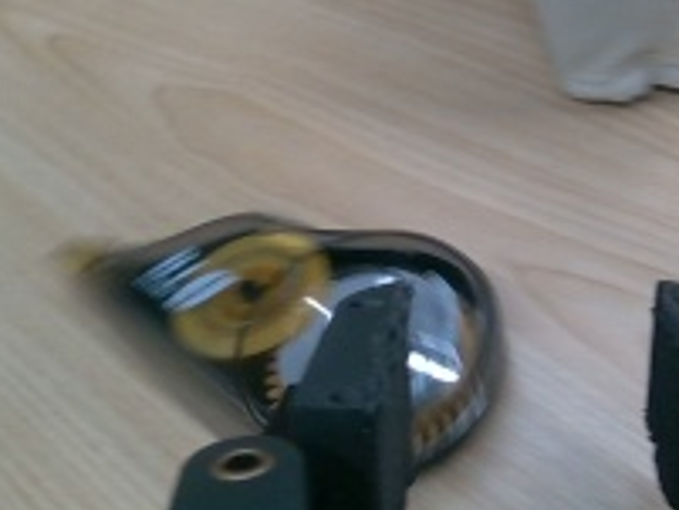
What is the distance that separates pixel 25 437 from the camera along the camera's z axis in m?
0.159

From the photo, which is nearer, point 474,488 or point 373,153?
point 474,488

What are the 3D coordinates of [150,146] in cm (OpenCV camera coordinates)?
(-5.0, -2.9, 21.2)

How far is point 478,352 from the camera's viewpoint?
0.130m

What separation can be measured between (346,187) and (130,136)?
0.071 m

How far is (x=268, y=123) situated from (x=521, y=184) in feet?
0.243

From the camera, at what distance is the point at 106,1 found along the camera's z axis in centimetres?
27.3

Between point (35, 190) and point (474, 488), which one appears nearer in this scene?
point (474, 488)

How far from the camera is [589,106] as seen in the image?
177 mm

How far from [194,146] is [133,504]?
0.327 feet

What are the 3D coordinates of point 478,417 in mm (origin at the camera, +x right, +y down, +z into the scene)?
(25, 29, 129)

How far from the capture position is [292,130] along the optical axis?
0.201 m

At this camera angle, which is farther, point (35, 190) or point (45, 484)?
point (35, 190)

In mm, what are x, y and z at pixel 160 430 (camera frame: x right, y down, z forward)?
(-34, 35, 150)

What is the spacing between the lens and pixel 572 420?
12.6cm

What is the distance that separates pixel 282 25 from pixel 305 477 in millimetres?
191

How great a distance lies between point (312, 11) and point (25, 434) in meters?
0.147

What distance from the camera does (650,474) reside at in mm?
115

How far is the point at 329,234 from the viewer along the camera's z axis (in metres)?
0.157

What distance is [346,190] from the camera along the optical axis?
180 mm

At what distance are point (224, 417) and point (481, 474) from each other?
0.053 meters

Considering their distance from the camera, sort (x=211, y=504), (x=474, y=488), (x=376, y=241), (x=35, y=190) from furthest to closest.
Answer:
(x=35, y=190)
(x=376, y=241)
(x=474, y=488)
(x=211, y=504)

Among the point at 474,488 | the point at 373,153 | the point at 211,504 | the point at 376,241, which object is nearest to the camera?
the point at 211,504
